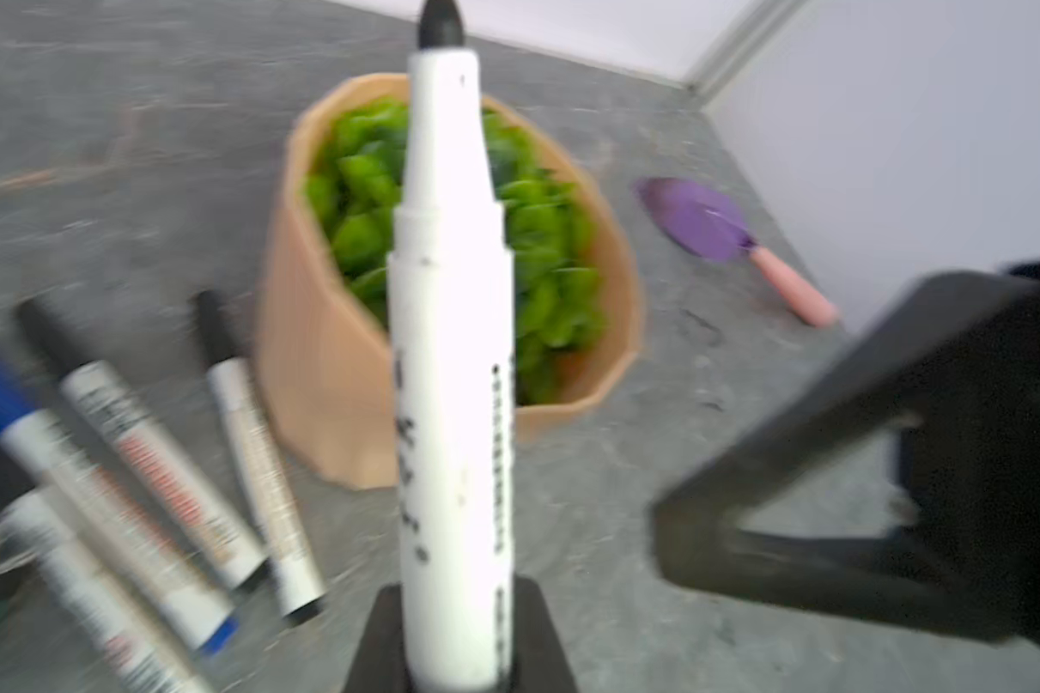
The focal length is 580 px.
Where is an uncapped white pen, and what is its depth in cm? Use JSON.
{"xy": [452, 318], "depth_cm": 5.9}
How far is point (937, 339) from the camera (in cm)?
10.2
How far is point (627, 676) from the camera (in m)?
0.275
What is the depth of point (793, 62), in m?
0.669
